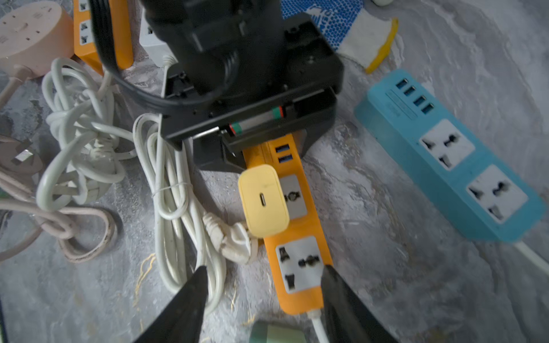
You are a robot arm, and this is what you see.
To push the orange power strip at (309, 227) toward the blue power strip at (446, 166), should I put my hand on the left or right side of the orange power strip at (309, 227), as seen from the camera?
Left
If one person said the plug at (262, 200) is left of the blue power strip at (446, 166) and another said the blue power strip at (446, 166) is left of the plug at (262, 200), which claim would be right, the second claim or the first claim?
The first claim
